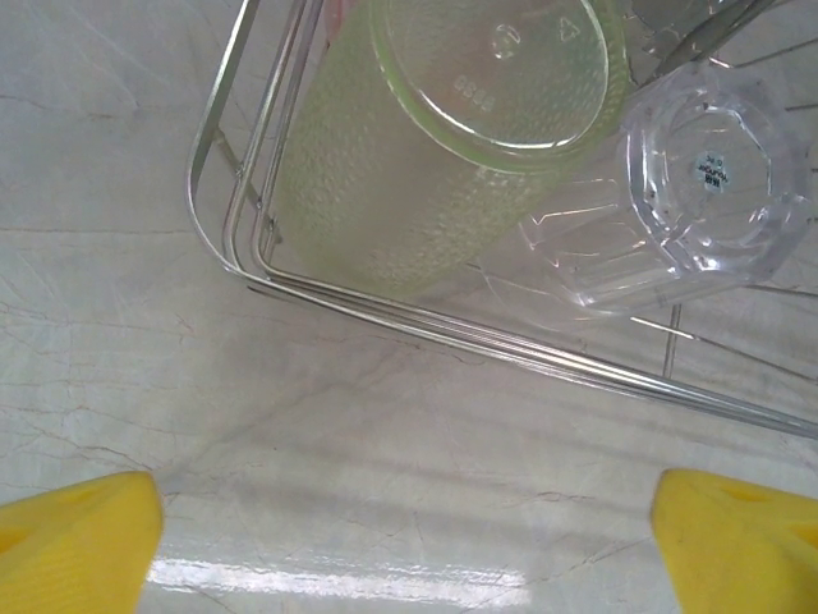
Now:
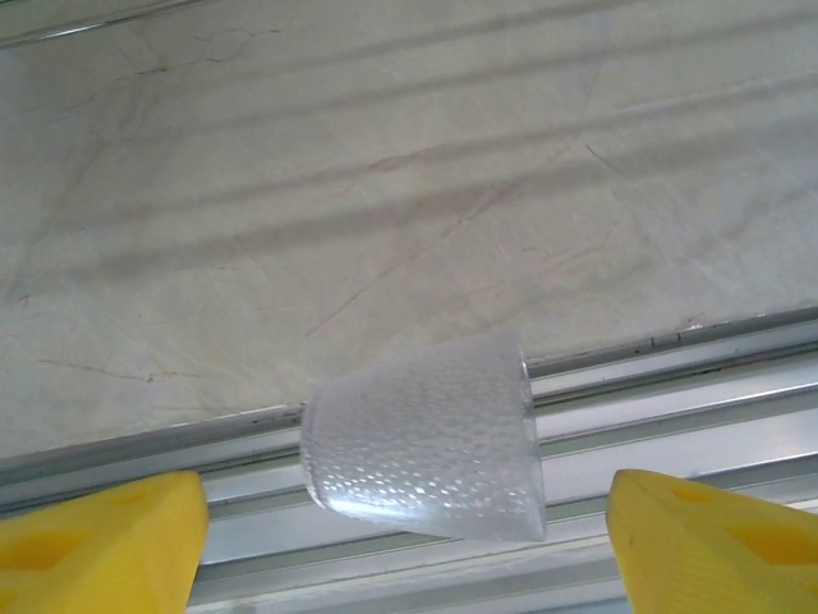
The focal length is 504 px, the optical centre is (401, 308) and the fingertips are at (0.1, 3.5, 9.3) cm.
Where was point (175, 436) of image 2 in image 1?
out of view
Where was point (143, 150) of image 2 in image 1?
[368, 402]
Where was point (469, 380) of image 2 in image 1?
out of view
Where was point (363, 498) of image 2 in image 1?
out of view
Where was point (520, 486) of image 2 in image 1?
out of view
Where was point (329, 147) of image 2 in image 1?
[515, 465]
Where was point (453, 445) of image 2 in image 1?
out of view
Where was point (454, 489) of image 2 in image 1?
out of view
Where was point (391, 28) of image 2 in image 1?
[588, 397]
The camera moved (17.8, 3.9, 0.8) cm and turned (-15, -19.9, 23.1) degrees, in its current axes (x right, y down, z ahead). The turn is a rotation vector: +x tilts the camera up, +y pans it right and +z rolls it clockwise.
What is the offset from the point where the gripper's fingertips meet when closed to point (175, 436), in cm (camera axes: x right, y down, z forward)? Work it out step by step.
Match in image 1: out of view, so can't triangulate
Estimated depth ≈ 22.7 cm
Right of the camera = (x − centre x) × depth / focal length = (175 − 401) × 22.7 / 504 = -10.2 cm
Down from the camera = (y − centre y) × depth / focal length = (436 − 308) × 22.7 / 504 = 5.8 cm
From the fingertips = (right, down, depth) − fingertips = (-10.2, 5.8, 22.7) − (0.1, 3.5, 9.3) = (-10.3, 2.3, 13.4) cm
Would closing now pinch that exact spot? no
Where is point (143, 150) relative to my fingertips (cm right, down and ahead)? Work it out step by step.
Match in image 1: (368, 402)
Lens distortion: small
Corrected for the turn = (368, 402) rotated by (15, 19.9, -23.1) degrees = (557, 242)
Shift in x = 557 − 143 = 414 px
Pixels from centre = 557 − 401 = 156 px
Depth = (focal length × move right − pixels from centre × move ahead) / shift = (504 × 17.8 − 156 × 0.8) / 414 = (8971.2 − 124.8) / 414 = 8846.4 / 414 = 21.4 cm
Right of the camera ≈ -11.1 cm
Down from the camera ≈ -6.8 cm
From the fingertips = (right, down, depth) − fingertips = (-11.1, -6.8, 21.4) − (0.1, 3.5, 9.3) = (-11.2, -10.3, 12.1) cm
Would closing now pinch that exact spot? no
